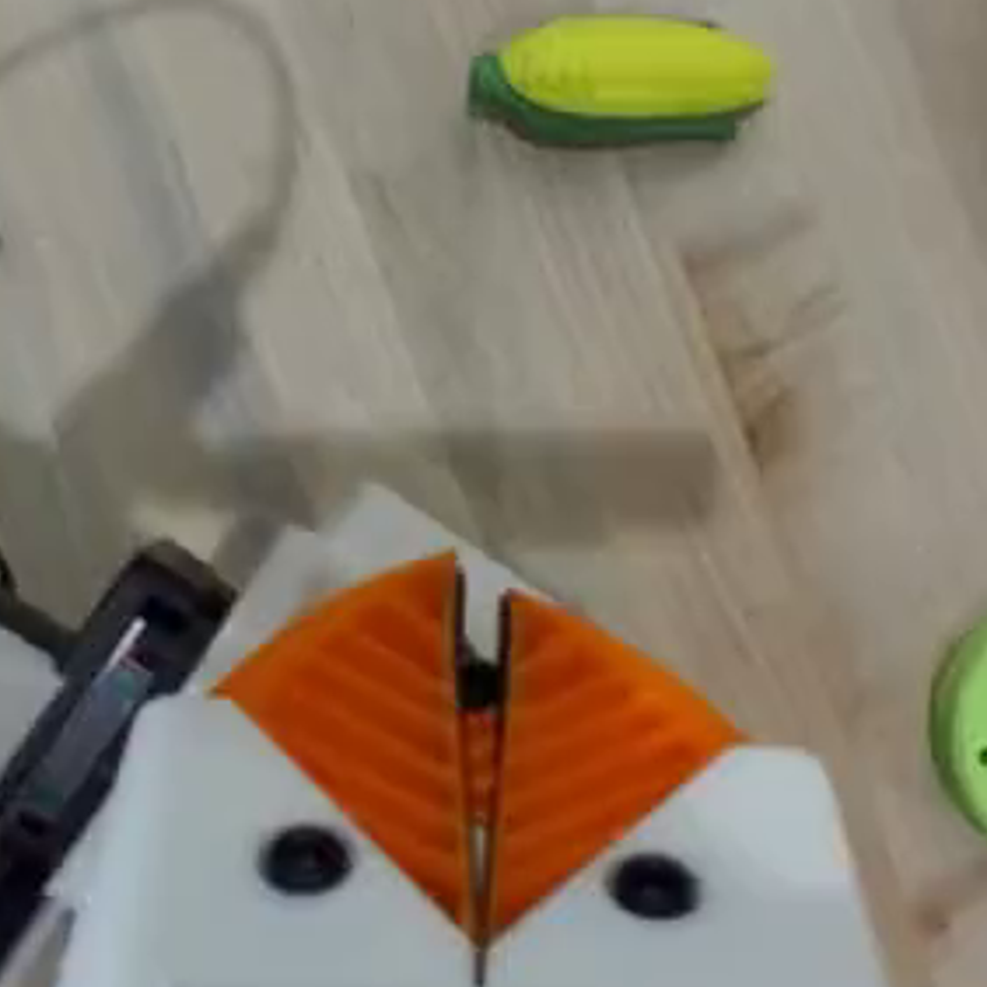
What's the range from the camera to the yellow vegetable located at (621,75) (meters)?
roughly 0.370 m
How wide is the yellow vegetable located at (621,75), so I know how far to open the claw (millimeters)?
roughly 36 mm
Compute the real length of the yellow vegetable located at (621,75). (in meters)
roughly 0.091 m
